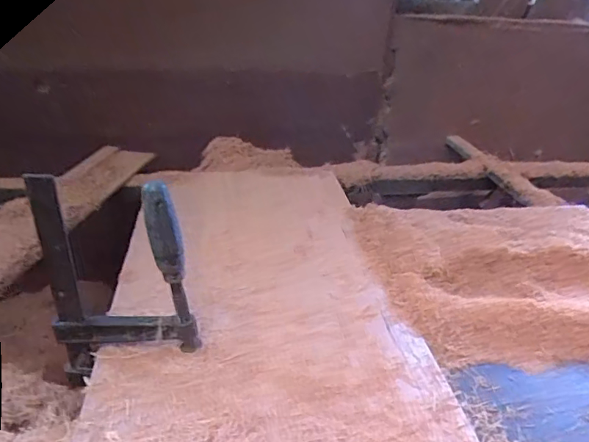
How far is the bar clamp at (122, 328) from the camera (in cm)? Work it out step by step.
Opposite edges: (42, 174), (82, 385)
Physical span ≈ 24.1 cm
Span in pixels = √((82 - 42)² + (385 - 174)²) = 215 px
Focal length ≈ 500 px
Distance from the camera = focal length × physical span / span in pixels = 500 × 24.1 / 215 = 56.0 cm
